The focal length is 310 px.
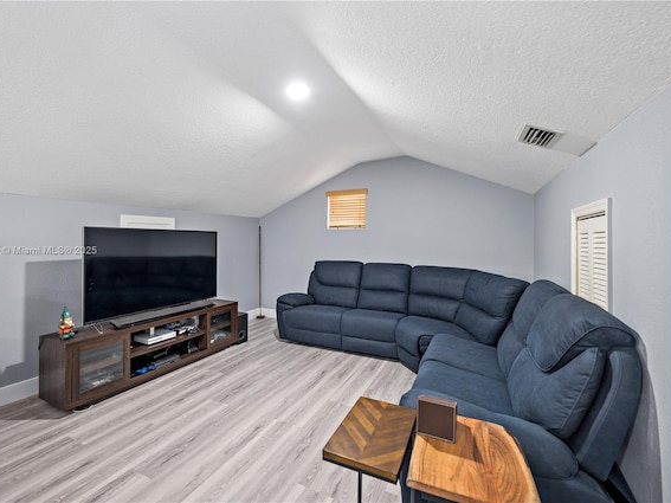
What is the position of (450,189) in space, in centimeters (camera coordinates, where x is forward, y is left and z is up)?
(436, -160, 86)

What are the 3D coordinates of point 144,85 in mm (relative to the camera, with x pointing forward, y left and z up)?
(2015, 1284, 1114)

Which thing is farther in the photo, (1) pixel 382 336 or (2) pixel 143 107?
(1) pixel 382 336

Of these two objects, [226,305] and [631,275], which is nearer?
[631,275]

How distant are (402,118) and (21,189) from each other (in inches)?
129

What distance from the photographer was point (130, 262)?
2.94 meters

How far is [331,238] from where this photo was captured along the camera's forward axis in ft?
16.7

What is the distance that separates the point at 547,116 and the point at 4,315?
4.19 meters

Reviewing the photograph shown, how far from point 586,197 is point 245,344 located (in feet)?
12.4

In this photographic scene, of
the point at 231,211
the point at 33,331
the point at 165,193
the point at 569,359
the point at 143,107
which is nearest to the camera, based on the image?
the point at 569,359

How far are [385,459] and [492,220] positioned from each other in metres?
3.75

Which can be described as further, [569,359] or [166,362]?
[166,362]

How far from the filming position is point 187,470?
1.79 metres

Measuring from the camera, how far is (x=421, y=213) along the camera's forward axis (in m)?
4.53

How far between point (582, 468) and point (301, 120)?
316cm

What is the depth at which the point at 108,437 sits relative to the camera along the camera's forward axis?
2055mm

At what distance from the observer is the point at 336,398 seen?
2674 mm

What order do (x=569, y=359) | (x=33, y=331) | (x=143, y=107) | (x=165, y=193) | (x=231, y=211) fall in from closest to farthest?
(x=569, y=359)
(x=143, y=107)
(x=33, y=331)
(x=165, y=193)
(x=231, y=211)

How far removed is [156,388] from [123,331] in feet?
1.98

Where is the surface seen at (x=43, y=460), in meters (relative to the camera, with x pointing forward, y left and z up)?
(1.82, 1.80, -1.29)

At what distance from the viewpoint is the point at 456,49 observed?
146cm

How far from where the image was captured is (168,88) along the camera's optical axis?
211cm

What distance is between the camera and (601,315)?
1405 mm
